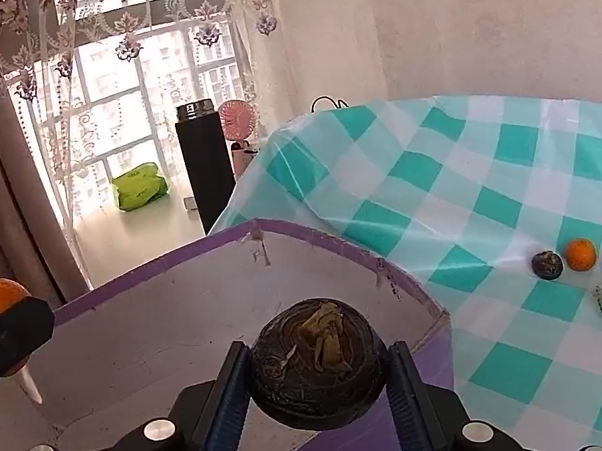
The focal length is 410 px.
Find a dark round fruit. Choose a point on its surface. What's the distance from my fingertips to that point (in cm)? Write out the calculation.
Where the fingertips would meet: at (322, 366), depth: about 12.9 cm
Dark round fruit: at (317, 362), depth: about 10.8 cm
Forward = object depth - fingertip depth = 10.8 - 12.9 = -2.1 cm
Right of the fingertips: about -0.1 cm
Down from the fingertips: about -0.7 cm
Straight-line distance = sqrt(forward^2 + right^2 + down^2) = sqrt((-2.1)^2 + (-0.1)^2 + (-0.7)^2) = 2.2 cm
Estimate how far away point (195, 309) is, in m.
0.399
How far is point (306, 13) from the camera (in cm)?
94.8
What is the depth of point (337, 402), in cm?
10.5
